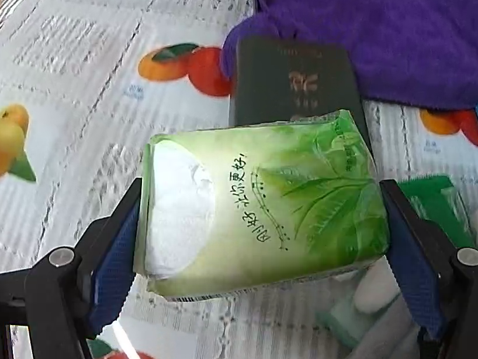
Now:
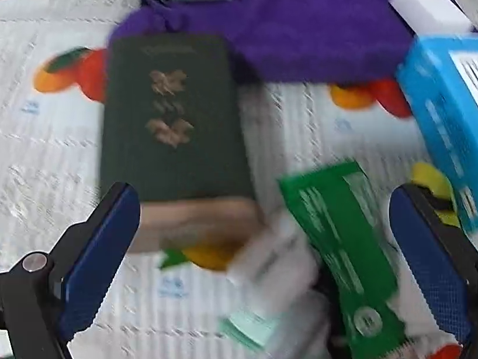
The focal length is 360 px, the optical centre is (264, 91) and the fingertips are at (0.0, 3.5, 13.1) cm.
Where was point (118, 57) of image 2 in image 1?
[248, 53]
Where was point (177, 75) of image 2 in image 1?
[314, 78]
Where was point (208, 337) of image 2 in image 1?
[305, 330]
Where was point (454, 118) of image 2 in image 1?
out of view
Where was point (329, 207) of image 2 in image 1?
[429, 214]
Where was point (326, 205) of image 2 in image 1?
[426, 213]
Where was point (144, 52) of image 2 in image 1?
[279, 52]
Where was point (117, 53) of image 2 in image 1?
[247, 50]
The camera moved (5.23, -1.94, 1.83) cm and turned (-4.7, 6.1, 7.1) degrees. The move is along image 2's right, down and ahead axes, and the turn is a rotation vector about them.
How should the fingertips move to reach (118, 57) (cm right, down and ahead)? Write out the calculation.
Same point in image 1: (248, 53)
Lens distortion: too large to triangulate
Depth ~ 20.3 cm
Right of the camera ~ -8.8 cm
Down from the camera ~ -2.0 cm
From the fingertips = (right, down, depth) - fingertips = (-8.8, -2.0, 20.3) - (0.0, 3.5, 13.1) = (-8.8, -5.5, 7.2) cm
Would the fingertips close on that exact spot? no
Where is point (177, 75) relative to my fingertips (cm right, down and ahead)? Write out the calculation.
Same point in image 1: (314, 78)
Lens distortion: small
Corrected for the turn = (314, 78) rotated by (4.7, -6.1, -7.1) degrees = (272, 45)
Parallax in x = 272 - 177 = 95 px
Pixels from centre = 272 - 264 = 8 px
Depth = (focal length * move right - pixels from centre * move ahead) / parallax = (360 * 5.23 - 8 * 1.83) / 95 = (1882.8 - 14.64) / 95 = 1868.16 / 95 = 19.7 cm
Right of the camera = (x - centre x) * depth / focal length = (177 - 264) * 19.7 / 360 = -4.8 cm
Down from the camera = (y - centre y) * depth / focal length = (75 - 91) * 19.7 / 360 = -0.9 cm
From the fingertips = (right, down, depth) - fingertips = (-4.8, -0.9, 19.7) - (0.0, 3.5, 13.1) = (-4.8, -4.4, 6.6) cm
Would the fingertips close on that exact spot? no
